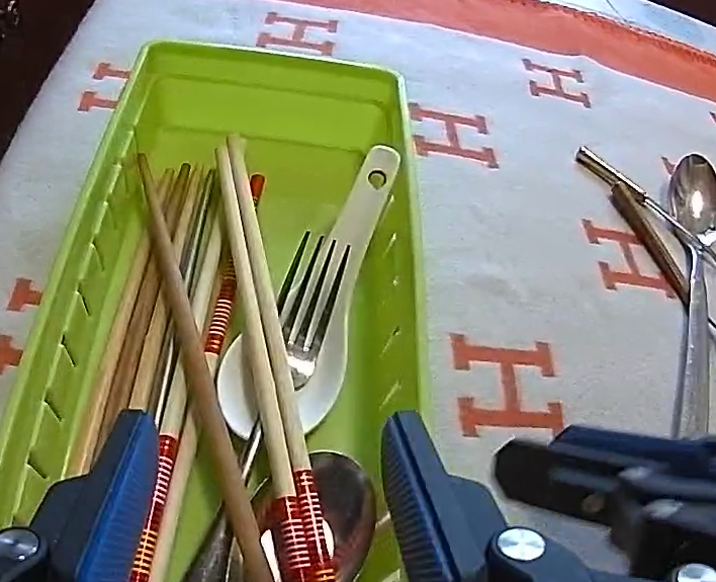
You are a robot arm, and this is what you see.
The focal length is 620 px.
1. Please report how much more distance separates the camera from the surface at (267, 237) than from the surface at (407, 527).
A) 335 millimeters
B) 1384 millimeters
C) 165 millimeters
D) 681 millimeters
C)
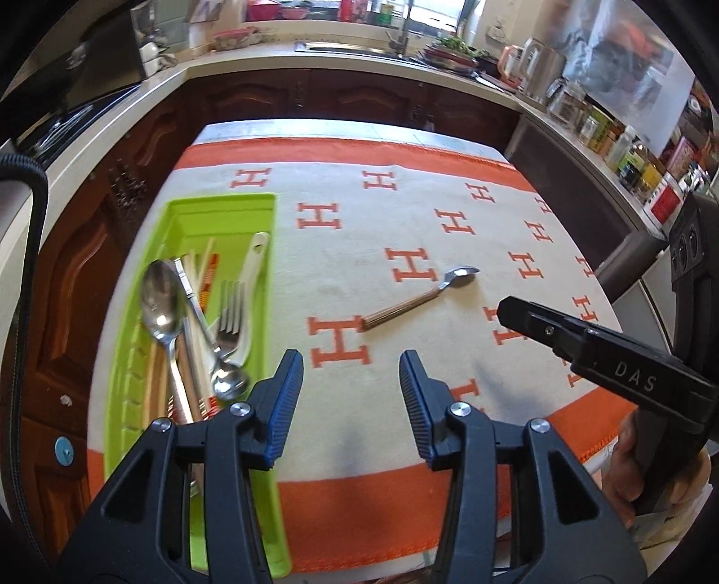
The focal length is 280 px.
2. Please report how much more distance separates the camera from the surface at (323, 294) than from the surface at (239, 420).
A) 273 millimeters
B) 112 millimeters
C) 426 millimeters
D) 175 millimeters
D)
